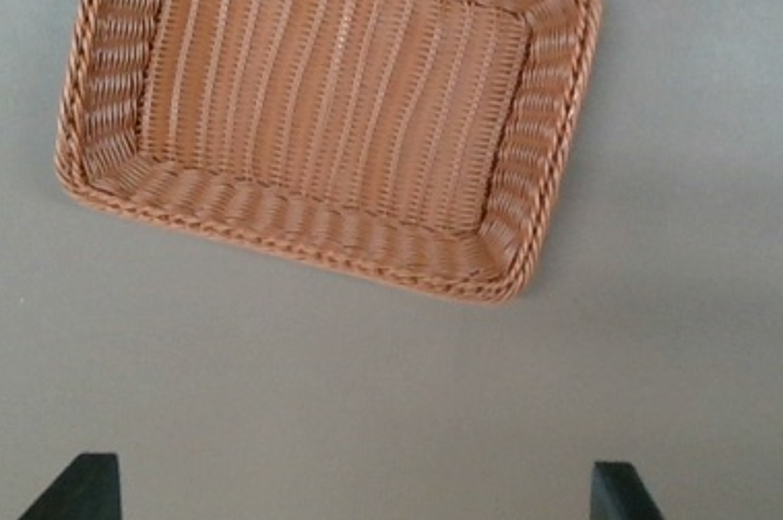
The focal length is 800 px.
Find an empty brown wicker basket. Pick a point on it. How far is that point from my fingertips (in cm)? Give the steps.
Where the fingertips would meet: at (357, 505), depth: about 16.4 cm
Empty brown wicker basket: at (329, 252), depth: about 56.8 cm
Ahead = object depth - fingertip depth = 56.8 - 16.4 = 40.4 cm
Right of the fingertips: about -4.5 cm
Down from the fingertips: about -2.7 cm
Straight-line distance = sqrt(ahead^2 + right^2 + down^2) = sqrt(40.4^2 + (-4.5)^2 + (-2.7)^2) = 40.7 cm
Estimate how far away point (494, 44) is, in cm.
60.3
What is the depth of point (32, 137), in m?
0.610
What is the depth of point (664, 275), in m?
0.637
